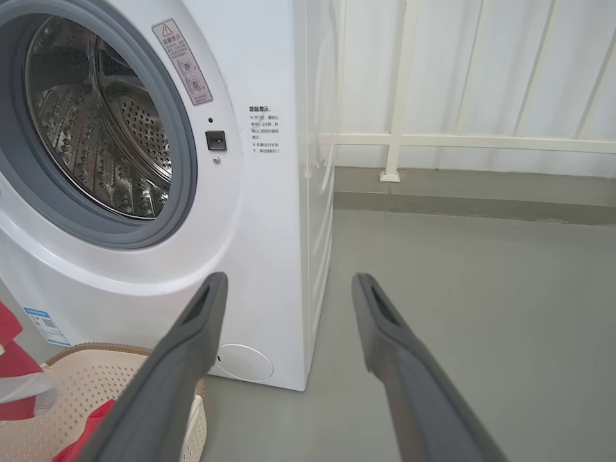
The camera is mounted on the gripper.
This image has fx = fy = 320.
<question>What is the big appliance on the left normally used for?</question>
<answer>Washing clothes</answer>
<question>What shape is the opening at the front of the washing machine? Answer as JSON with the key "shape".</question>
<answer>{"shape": "round"}</answer>
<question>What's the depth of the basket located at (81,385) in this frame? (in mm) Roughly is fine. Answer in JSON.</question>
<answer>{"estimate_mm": 520}</answer>
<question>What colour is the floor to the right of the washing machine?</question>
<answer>Greyish green</answer>
